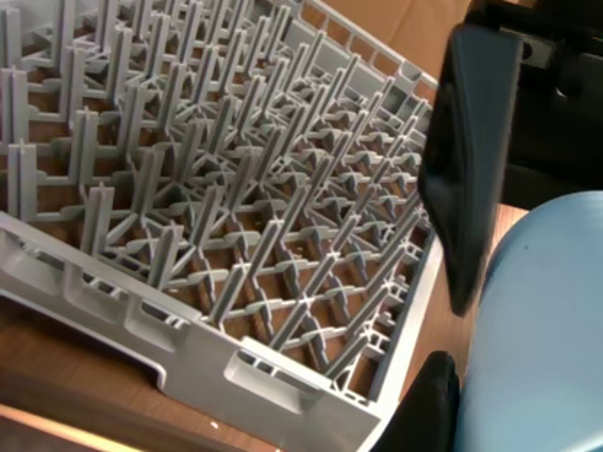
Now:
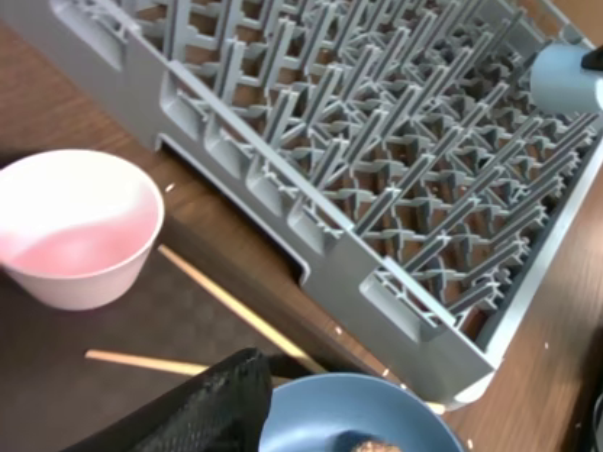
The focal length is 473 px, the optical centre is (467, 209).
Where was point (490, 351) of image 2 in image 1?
[382, 398]
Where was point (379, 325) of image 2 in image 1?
[256, 407]
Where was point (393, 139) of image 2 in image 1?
[244, 209]
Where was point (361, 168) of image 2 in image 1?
[211, 247]
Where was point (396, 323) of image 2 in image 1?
[273, 400]
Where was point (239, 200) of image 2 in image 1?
[63, 317]
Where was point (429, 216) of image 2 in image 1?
[297, 278]
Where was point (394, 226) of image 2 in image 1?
[260, 298]
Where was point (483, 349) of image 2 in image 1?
[374, 399]
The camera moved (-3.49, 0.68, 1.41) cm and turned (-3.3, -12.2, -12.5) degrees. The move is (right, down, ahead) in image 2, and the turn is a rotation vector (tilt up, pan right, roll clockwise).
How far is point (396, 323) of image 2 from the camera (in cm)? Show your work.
Same point in image 1: (273, 400)
Lens distortion: small
Corrected for the turn = (273, 400) rotated by (3.3, 12.2, 12.5) degrees = (354, 326)
Disparity in x = 354 - 396 = -42 px
Pixels from centre = 354 - 467 = -113 px
Depth = (focal length * move right - pixels from centre * move ahead) / disparity = (473 * (-3.49) - (-113) * 1.41) / (-42) = (-1650.77 - (-159.33)) / (-42) = -1491.44 / (-42) = 35.5 cm
